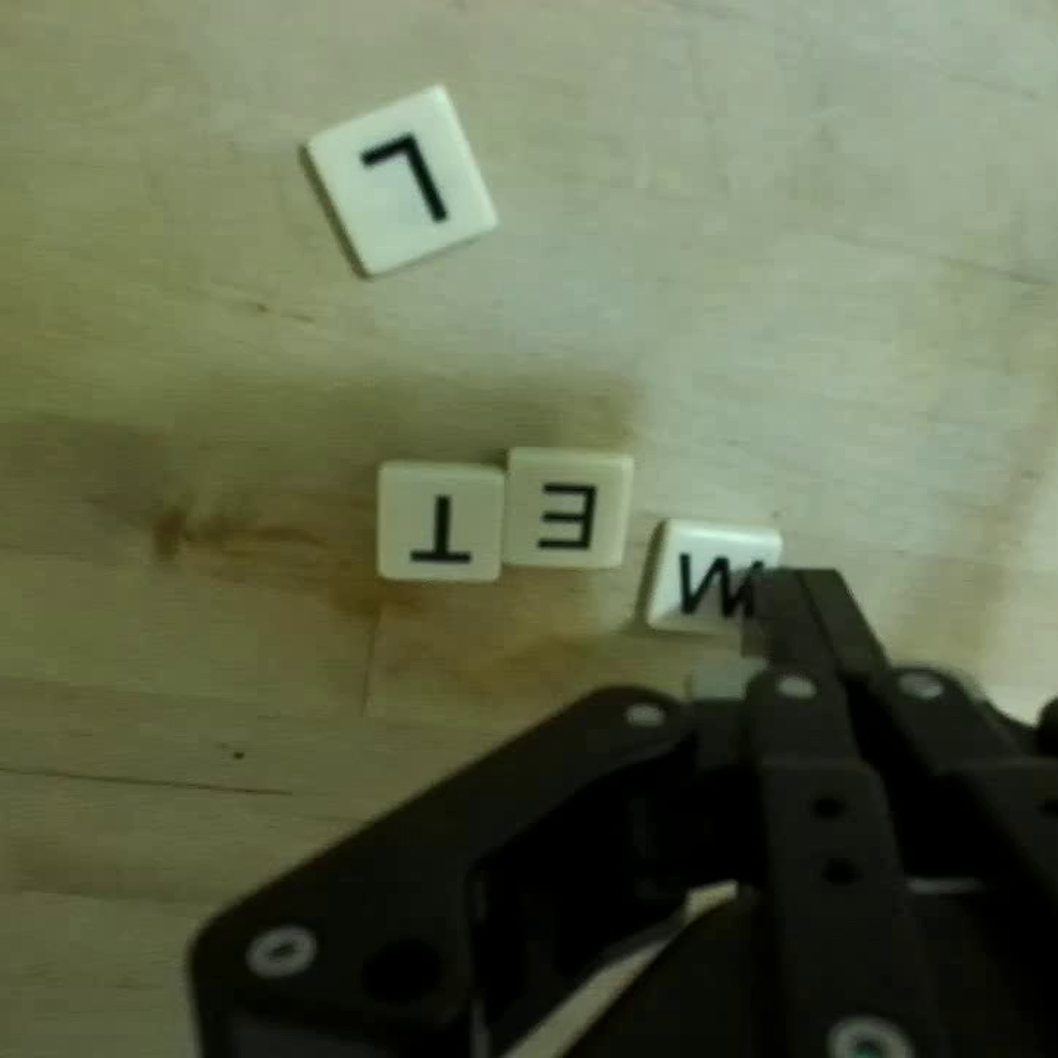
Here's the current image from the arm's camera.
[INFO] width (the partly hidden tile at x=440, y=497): 1.8 cm
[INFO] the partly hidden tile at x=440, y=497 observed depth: 15.9 cm
